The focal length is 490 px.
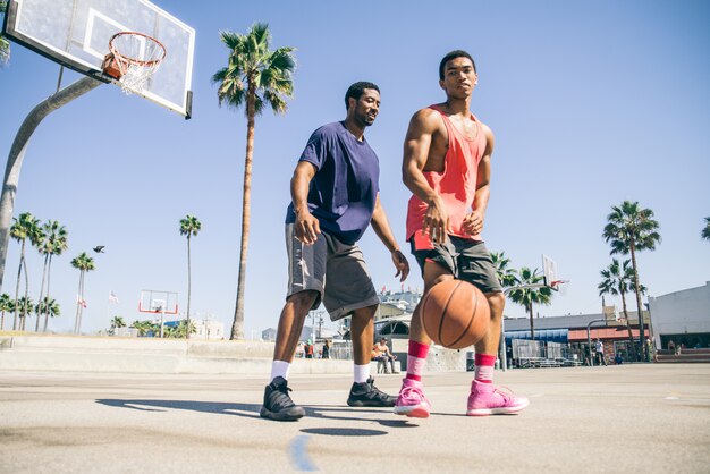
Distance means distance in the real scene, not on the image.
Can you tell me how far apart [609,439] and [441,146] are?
2.12m

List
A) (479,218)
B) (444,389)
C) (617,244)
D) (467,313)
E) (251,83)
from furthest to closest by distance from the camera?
(617,244) > (251,83) > (444,389) > (479,218) > (467,313)

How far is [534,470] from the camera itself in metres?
1.53

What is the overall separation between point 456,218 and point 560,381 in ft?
19.6

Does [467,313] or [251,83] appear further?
[251,83]

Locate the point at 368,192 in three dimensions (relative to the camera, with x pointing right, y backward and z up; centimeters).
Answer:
(10, -391, 35)

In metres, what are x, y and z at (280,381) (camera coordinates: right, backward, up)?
(-0.46, -3.04, -0.89)

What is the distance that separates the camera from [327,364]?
20.1m

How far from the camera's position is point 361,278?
377cm

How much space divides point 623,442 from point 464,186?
197cm

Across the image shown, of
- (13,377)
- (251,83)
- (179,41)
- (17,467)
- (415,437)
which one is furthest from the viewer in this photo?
(251,83)

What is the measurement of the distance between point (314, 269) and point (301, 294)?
0.20m

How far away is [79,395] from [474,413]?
3.38 metres

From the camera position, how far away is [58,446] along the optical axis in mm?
1800

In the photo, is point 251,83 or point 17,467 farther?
point 251,83

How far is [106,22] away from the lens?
10.3m

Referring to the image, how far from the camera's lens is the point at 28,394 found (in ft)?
13.7

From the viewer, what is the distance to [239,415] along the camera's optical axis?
2990mm

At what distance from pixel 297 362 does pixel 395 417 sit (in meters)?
16.5

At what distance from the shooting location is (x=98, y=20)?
10125 millimetres

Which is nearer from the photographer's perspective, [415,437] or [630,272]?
[415,437]

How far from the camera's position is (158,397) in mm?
4324

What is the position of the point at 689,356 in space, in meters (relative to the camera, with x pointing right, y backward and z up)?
(24.53, -36.34, -8.79)
